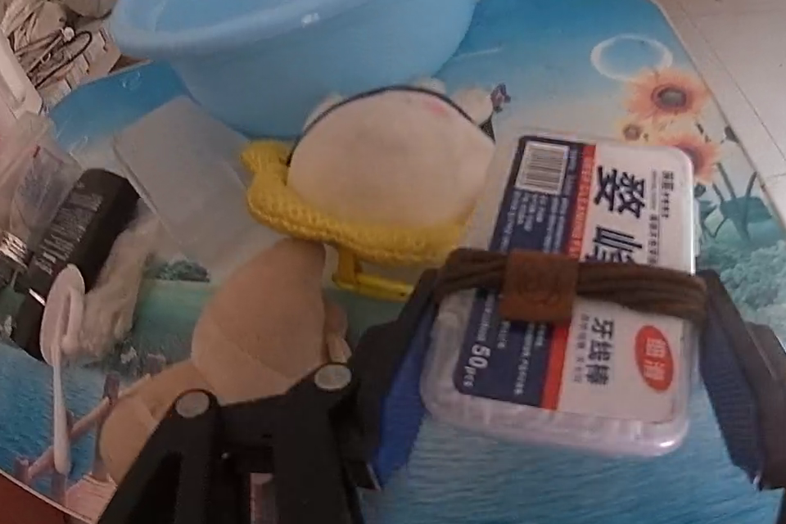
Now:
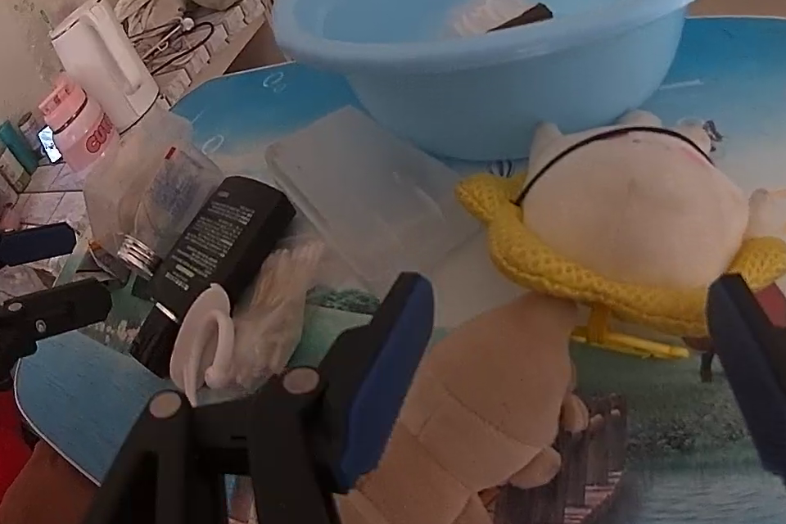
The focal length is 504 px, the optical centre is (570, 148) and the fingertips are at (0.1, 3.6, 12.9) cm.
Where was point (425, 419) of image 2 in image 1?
[202, 353]
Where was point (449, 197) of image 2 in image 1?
[241, 165]
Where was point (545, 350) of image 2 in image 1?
[293, 288]
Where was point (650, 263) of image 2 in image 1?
[378, 203]
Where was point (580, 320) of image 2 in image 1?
[332, 263]
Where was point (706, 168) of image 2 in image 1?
[448, 117]
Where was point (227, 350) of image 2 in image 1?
[77, 320]
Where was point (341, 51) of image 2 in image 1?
[162, 40]
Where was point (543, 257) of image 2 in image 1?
[281, 200]
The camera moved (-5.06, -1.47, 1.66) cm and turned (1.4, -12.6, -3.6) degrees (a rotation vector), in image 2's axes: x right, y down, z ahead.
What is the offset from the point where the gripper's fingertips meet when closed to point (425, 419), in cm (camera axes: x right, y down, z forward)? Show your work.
In image 1: (202, 353)
Lens distortion: too large to triangulate
Estimated depth ≈ 12.2 cm
Right of the camera ≈ -4.1 cm
Down from the camera ≈ 7.6 cm
From the fingertips = (right, down, depth) - fingertips = (-4.1, 7.6, 12.2) - (0.1, 3.6, 12.9) = (-4.2, 4.0, -0.7) cm
Would closing now pinch that exact spot? no
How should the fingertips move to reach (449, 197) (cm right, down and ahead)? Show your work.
In image 1: (241, 165)
Lens distortion: too large to triangulate
Estimated depth ≈ 20.5 cm
Right of the camera = (x - centre x) · depth / focal length = (449 - 570) · 20.5 / 504 = -4.9 cm
Down from the camera = (y - centre y) · depth / focal length = (197 - 148) · 20.5 / 504 = 2.0 cm
From the fingertips = (right, down, depth) - fingertips = (-4.9, 2.0, 20.5) - (0.1, 3.6, 12.9) = (-5.0, -1.6, 7.6) cm
Would closing now pinch that exact spot? no
